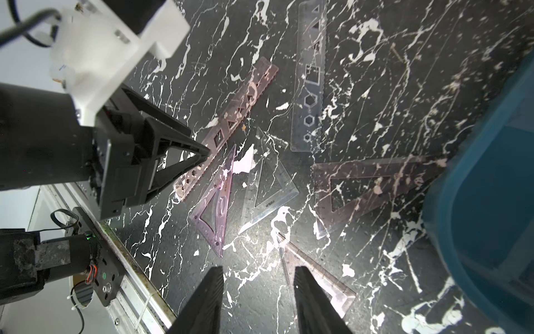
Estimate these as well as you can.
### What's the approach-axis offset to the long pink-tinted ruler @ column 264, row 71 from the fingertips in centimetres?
19.3 cm ahead.

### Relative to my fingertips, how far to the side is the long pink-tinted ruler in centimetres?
Roughly 0.4 cm to the right.

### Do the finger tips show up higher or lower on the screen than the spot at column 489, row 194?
The finger tips are lower in the picture.

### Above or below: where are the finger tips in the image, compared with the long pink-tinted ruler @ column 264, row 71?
In the image, the finger tips are below the long pink-tinted ruler @ column 264, row 71.

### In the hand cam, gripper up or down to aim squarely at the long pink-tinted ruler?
Nudge it up.

